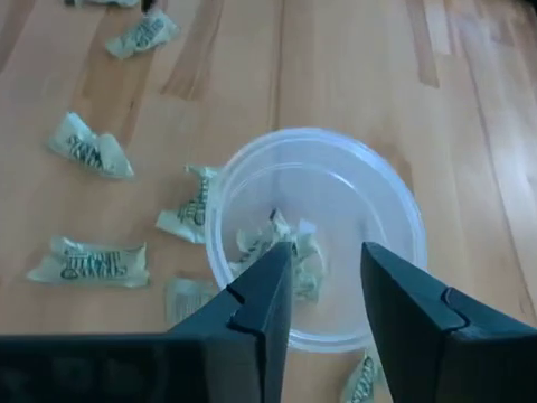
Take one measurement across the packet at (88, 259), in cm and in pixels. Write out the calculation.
Real size ≈ 2.2 cm
Edge pixels: (87, 285), (89, 245)
Size in pixels = √((89 − 87)² + (285 − 245)²) = 40 px
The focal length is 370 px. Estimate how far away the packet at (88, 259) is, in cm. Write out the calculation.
Depth = focal length × real size / size in pixels = 370 × 2.2 / 40 = 20.4 cm
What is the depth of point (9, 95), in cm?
23.1
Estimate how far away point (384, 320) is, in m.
0.085
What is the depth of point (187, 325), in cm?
6.2
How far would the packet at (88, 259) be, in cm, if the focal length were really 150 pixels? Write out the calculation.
Depth = focal length × real size / size in pixels = 150 × 2.2 / 40 = 8.2 cm
